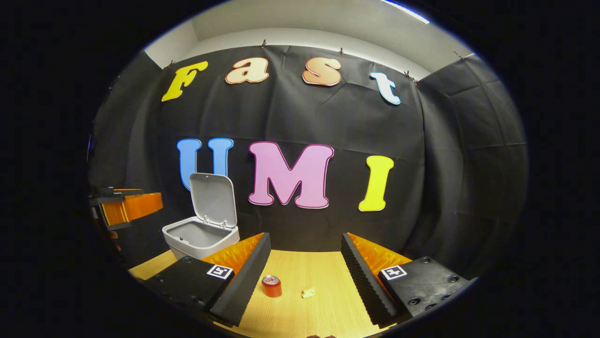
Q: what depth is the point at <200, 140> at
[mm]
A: It's 582 millimetres away.
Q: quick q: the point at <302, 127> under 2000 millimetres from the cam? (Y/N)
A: Y
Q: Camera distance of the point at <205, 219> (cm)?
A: About 45.6 centimetres.
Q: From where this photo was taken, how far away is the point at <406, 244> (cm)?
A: Roughly 80.3 centimetres from the viewpoint.
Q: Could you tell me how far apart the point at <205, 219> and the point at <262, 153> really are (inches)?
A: Just about 15.9 inches.
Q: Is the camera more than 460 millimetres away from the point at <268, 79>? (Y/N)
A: Y
